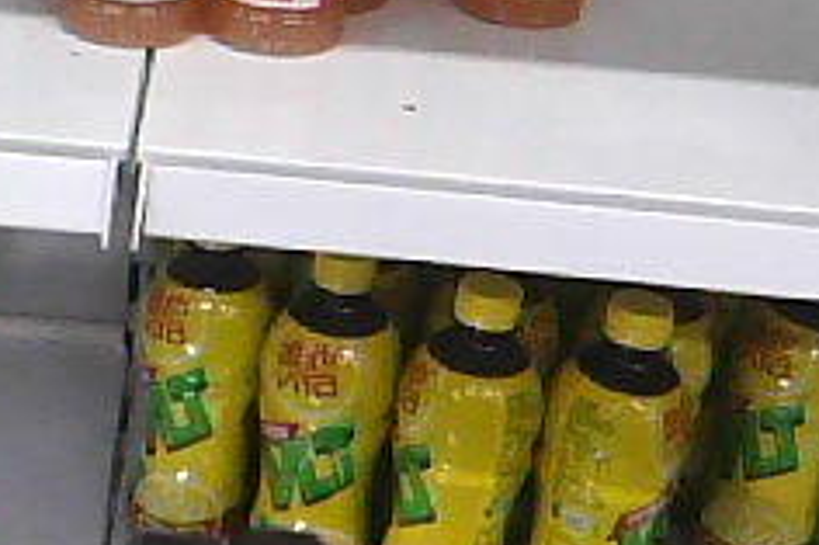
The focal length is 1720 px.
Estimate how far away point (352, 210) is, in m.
0.664
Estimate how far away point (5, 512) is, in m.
0.939
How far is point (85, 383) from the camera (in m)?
1.055
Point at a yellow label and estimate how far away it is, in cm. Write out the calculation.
Location: (206, 334)
Edge pixels: (147, 402), (251, 410)
Size in the image = sqrt((251 - 147)^2 + (410 - 402)^2) = 104 px
Physical size ≈ 5.2 cm
Depth = focal length * physical size / size in the image = 1720 * 5.2 / 104 = 86.0 cm
